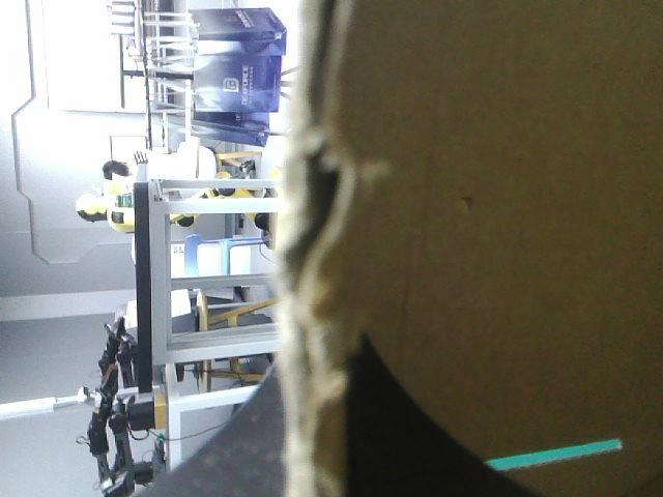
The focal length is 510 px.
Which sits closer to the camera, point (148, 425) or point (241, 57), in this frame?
Point (148, 425)

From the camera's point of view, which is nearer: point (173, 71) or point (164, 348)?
Point (164, 348)

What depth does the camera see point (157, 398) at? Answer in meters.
Roughly 1.92 m

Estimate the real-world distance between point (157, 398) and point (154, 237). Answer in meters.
Roughly 0.61 m

